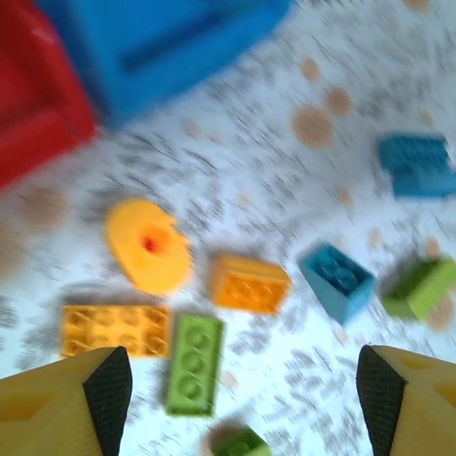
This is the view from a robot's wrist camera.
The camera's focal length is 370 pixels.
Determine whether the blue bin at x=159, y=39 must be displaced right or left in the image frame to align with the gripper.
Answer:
Right.
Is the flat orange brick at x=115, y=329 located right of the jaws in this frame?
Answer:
Nope.
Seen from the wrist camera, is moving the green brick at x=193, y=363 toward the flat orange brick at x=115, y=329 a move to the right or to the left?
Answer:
Left.
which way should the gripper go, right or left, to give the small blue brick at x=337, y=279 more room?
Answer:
Left.
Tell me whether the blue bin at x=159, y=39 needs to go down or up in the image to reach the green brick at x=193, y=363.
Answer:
Down.
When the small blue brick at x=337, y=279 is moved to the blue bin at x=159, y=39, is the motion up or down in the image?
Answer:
Up.
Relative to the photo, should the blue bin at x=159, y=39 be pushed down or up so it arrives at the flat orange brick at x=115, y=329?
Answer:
Down.
